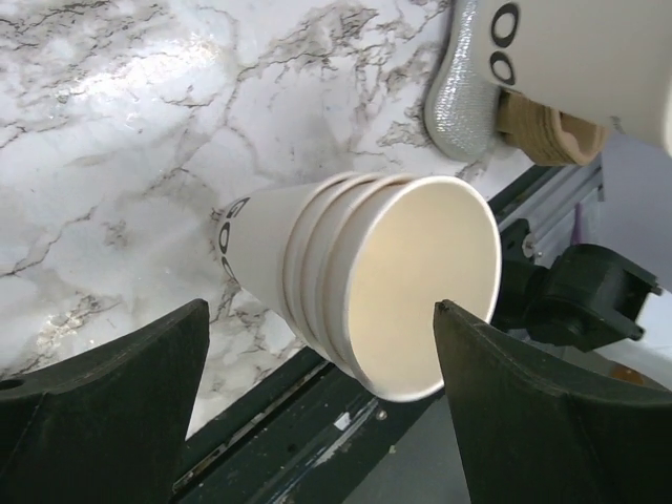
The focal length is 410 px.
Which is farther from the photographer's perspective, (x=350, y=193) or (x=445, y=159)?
(x=445, y=159)

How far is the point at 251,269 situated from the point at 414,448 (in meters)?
0.31

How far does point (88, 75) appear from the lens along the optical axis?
0.698ft

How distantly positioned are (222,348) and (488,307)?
7.15 inches

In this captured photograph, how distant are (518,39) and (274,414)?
293mm

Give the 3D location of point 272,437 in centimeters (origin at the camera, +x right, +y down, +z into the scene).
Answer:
(-5.2, 14.1, 32.1)

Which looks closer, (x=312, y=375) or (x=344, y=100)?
(x=344, y=100)

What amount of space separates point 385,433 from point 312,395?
0.10m

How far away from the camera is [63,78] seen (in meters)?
0.21

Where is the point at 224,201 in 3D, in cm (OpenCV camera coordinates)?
(-7.5, -3.7, 26.8)

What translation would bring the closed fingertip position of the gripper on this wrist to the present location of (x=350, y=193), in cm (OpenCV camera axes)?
(1.1, -4.4, 1.3)

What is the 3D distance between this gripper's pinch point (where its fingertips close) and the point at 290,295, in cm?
2.8

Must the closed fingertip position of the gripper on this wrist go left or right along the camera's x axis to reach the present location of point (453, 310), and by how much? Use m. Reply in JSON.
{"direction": "right", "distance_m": 0.042}

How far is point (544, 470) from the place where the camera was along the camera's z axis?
0.231 ft

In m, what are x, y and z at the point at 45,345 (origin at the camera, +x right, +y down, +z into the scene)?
(-0.158, 0.048, 0.219)

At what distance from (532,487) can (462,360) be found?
0.138 feet

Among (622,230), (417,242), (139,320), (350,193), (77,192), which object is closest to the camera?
(350,193)

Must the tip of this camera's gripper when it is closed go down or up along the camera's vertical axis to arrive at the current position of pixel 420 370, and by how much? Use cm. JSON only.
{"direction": "down", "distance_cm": 3.1}

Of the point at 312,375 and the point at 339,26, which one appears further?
the point at 312,375

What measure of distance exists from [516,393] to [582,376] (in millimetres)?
13

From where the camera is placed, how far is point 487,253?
0.600 ft

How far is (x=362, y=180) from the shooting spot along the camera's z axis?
0.17m

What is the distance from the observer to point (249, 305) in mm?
290

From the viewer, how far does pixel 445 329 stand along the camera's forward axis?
13.4cm

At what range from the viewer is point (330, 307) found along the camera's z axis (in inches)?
5.80

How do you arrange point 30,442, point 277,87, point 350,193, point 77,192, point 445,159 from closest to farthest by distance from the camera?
point 30,442, point 350,193, point 77,192, point 277,87, point 445,159

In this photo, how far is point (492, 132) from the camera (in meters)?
0.40
